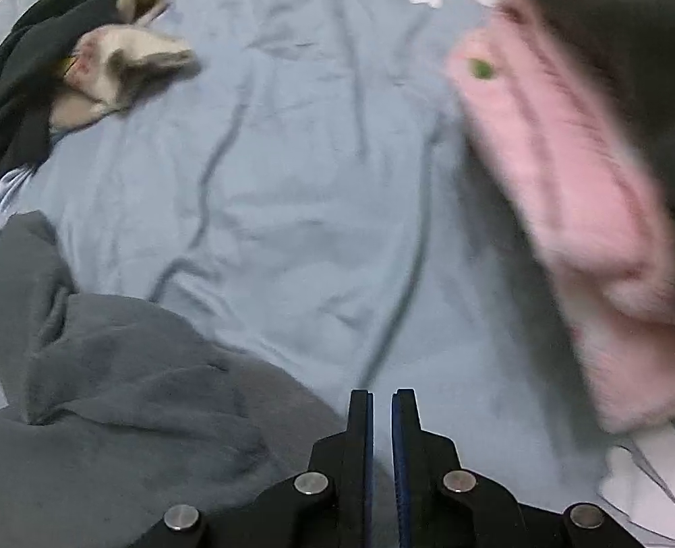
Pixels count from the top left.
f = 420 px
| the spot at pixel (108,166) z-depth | 12.9 inches |
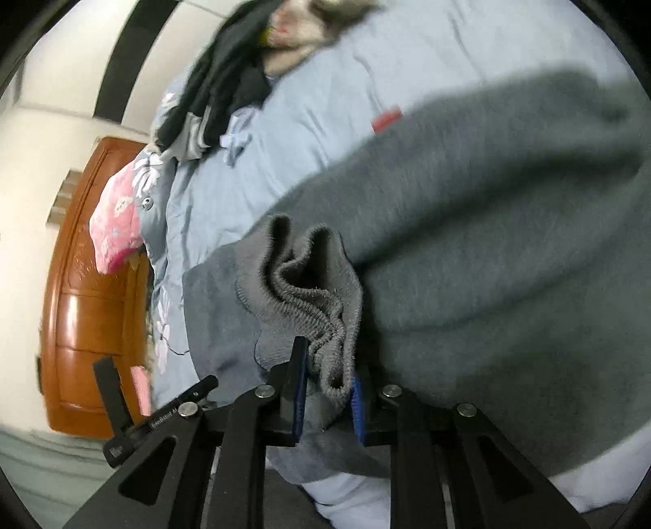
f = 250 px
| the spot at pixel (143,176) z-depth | 19.3 inches |
